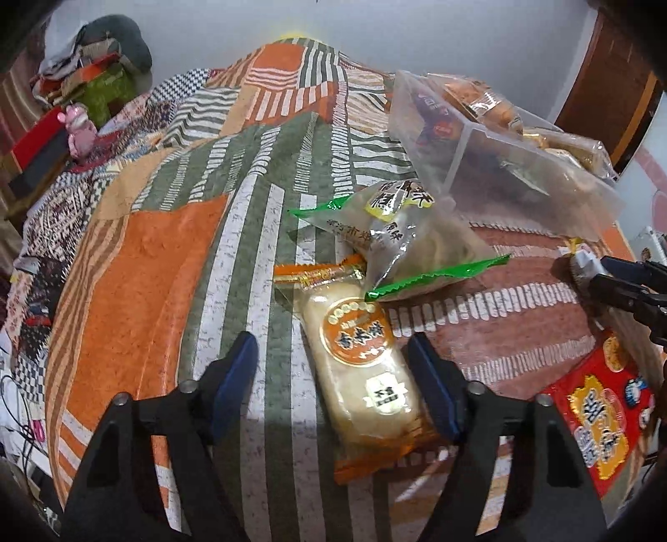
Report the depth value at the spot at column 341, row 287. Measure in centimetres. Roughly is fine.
about 11 cm
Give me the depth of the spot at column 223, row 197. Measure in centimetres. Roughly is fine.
about 18 cm
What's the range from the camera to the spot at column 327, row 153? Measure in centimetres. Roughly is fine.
about 21 cm
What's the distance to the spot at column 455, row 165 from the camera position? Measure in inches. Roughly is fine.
about 5 in
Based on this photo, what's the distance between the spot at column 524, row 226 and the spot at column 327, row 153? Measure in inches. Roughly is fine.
about 7 in
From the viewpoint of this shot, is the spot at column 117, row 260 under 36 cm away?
yes
